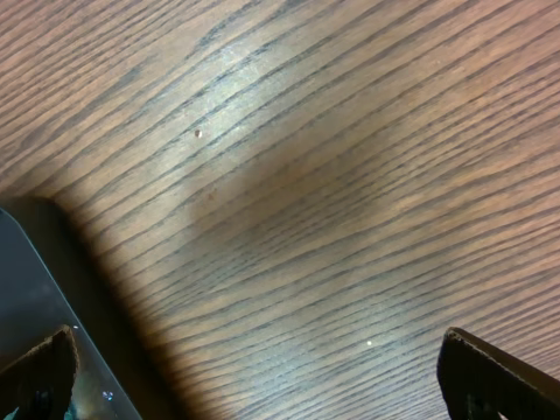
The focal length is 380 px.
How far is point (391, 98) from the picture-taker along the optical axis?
0.186m

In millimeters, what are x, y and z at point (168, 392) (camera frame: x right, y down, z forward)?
(-66, 108, 219)

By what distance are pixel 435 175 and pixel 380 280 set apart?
2.41 inches

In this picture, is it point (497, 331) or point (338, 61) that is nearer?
point (338, 61)

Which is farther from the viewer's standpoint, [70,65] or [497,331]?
[497,331]

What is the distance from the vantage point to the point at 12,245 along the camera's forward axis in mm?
196

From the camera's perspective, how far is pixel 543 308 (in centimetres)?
21.1

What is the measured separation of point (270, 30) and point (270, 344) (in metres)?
0.165

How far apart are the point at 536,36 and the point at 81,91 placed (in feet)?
0.719

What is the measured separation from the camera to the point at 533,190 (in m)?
0.197

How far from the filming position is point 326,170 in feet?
0.634

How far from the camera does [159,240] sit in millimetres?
200

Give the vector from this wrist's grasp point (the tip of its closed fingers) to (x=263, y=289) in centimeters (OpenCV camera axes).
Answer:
(-0.3, 0.9, 11.2)

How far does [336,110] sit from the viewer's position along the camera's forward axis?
0.613 ft

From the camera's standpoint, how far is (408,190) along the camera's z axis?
0.196 meters

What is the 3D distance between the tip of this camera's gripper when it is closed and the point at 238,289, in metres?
0.114

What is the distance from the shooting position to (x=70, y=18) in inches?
6.90

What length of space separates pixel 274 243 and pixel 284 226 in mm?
10

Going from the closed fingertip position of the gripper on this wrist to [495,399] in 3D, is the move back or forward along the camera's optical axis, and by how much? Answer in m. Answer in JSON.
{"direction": "back", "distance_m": 0.017}

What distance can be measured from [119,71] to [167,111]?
30mm

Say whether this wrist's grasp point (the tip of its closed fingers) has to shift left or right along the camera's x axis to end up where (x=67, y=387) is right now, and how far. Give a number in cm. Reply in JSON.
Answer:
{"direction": "left", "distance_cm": 4.5}

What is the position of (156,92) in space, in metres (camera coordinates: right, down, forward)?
(-0.061, -0.058, 0.184)

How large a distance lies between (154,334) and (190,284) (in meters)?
0.038

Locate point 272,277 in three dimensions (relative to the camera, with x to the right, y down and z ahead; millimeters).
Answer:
(-4, 36, 205)
